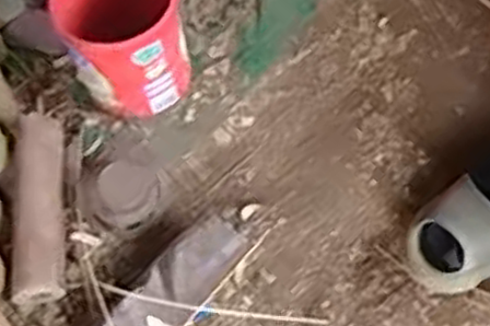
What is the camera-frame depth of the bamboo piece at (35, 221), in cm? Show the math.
Opposite edges: (37, 112), (37, 304)
Physical size across the view ≈ 22.6 cm
Size in pixels = 304 - 112 = 192 px
Focal length ≈ 830 px
Distance from the camera = focal length * physical size / size in pixels = 830 * 22.6 / 192 = 97.7 cm
